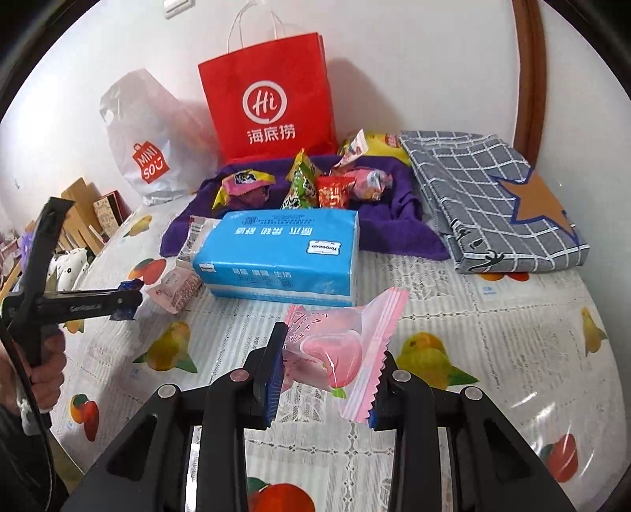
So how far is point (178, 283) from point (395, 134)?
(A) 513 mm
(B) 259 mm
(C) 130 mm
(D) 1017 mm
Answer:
A
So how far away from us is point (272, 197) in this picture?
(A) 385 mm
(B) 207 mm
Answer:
A
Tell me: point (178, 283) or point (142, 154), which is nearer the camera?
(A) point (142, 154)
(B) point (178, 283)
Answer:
B
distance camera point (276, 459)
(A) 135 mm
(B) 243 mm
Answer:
A
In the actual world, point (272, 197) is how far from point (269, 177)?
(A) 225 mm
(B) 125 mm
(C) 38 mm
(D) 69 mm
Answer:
C
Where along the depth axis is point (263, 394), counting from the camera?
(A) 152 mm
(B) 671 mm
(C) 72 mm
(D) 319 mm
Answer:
C
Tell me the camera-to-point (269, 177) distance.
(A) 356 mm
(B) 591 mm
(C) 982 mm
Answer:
A
